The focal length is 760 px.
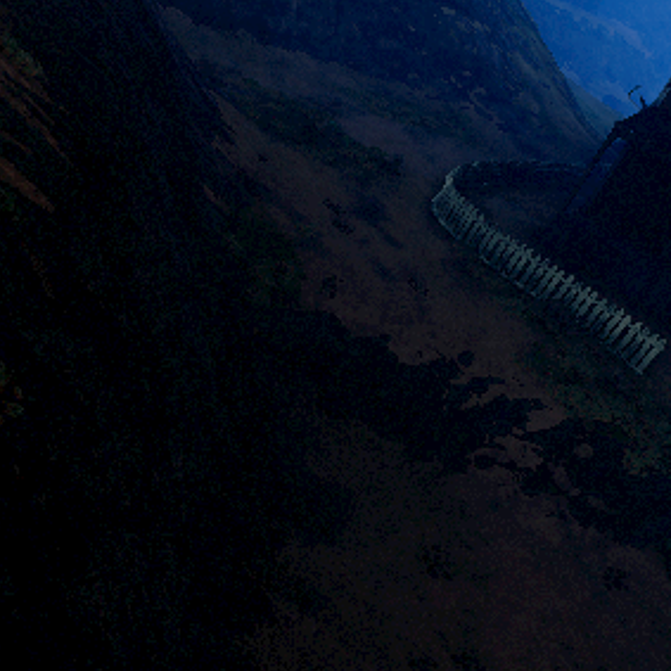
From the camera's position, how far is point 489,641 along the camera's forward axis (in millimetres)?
12358

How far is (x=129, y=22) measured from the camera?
15380mm

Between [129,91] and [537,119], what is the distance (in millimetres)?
31829

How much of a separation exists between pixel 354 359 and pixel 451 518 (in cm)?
390

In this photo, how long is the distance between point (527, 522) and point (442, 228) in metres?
10.2

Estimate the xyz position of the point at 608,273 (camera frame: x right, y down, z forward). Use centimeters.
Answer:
(773, -150, 2393)

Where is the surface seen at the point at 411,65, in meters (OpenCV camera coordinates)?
(3.06, -11.71, 37.45)

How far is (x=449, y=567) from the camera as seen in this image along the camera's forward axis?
13.5 m

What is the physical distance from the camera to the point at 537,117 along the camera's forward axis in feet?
136

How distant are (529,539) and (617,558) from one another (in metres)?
2.33

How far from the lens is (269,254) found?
54.6ft

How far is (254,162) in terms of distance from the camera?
19.9 meters

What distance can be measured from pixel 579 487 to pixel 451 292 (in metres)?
5.48

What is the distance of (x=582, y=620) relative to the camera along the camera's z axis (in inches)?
547

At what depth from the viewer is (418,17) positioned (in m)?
38.9

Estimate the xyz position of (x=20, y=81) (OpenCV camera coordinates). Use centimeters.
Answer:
(-364, -281, 881)

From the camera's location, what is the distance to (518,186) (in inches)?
1237
